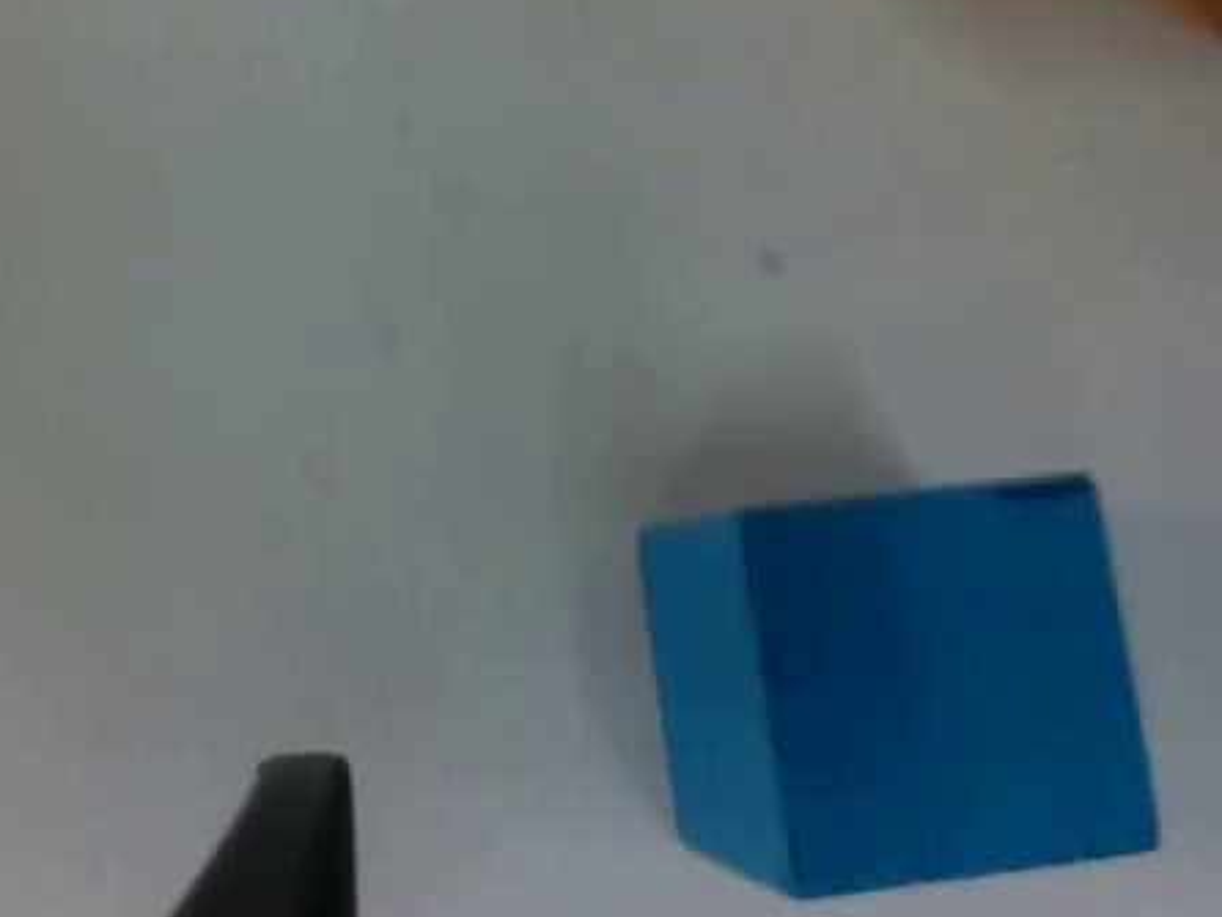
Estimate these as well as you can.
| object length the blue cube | 6.6 cm. |
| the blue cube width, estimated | 4.7 cm. |
